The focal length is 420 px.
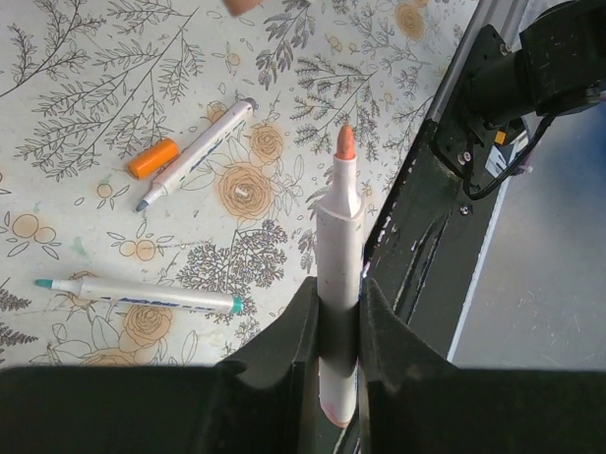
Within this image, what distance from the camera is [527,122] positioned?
1.646ft

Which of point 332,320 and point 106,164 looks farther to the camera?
point 106,164

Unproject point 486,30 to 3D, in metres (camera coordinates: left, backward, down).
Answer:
(-0.212, -0.468, -0.227)

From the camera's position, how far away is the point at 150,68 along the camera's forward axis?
0.285 m

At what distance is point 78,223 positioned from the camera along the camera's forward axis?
0.254m

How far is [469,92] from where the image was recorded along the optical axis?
426 mm

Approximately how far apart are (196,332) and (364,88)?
248 mm

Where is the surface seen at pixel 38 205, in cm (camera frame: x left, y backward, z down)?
(14.3, -24.6, -1.2)

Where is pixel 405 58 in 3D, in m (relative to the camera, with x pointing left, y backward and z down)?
(-0.102, -0.409, -0.166)

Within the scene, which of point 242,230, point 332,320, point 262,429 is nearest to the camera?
point 262,429

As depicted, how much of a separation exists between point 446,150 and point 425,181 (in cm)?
4.0

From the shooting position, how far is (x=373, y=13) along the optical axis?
394mm

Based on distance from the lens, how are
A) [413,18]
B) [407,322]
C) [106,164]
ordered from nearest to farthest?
[106,164], [407,322], [413,18]

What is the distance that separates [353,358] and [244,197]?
0.202m

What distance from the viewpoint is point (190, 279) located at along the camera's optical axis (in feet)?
0.918

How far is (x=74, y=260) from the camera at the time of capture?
0.250 m

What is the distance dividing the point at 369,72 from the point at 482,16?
21.5 cm

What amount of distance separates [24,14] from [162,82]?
0.077 metres

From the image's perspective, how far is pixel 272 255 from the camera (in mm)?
310

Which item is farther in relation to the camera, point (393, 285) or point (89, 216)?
point (393, 285)

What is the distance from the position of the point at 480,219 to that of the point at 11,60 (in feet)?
1.303

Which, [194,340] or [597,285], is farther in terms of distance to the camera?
[597,285]

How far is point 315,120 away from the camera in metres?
0.344
